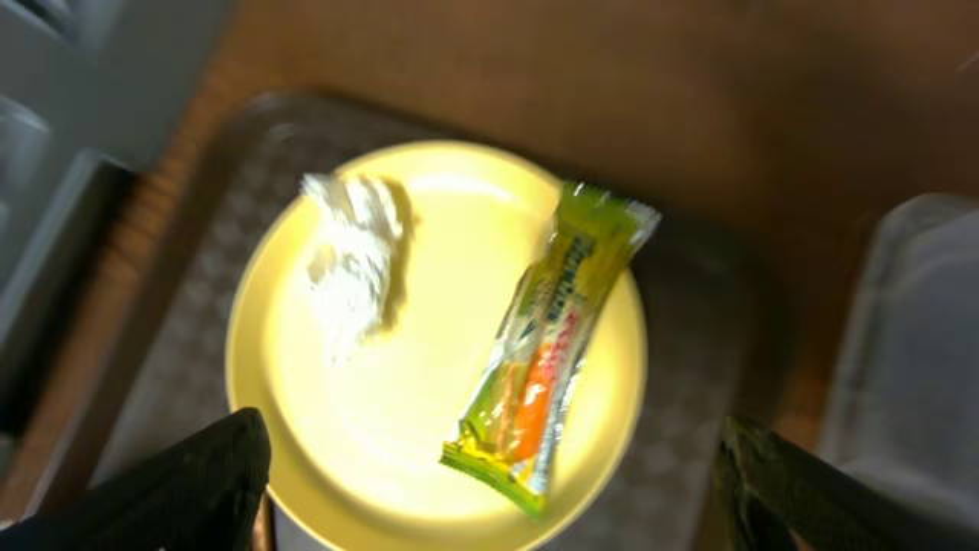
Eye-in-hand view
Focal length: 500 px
### Suppose you drive the end effector forward by 21 cm. Would you still come up short of the yellow plate at (361,418)?
Nope.

### Where is the yellow plate at (361,418) left-right relative to the gripper fingers, and how far, in centimetres? Use signs: + is left.
+5.8

